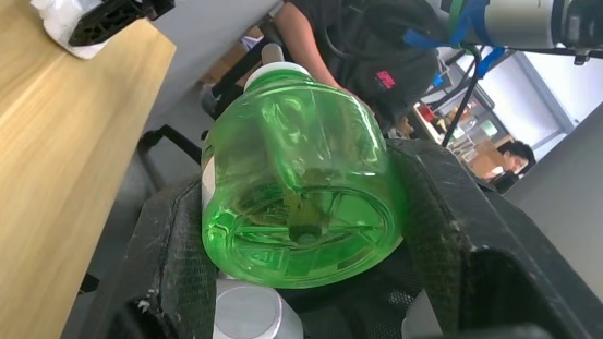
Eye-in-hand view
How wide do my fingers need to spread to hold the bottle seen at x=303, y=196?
Something like 3.8 cm.

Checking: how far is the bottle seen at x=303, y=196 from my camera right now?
Its depth is about 8.0 cm.

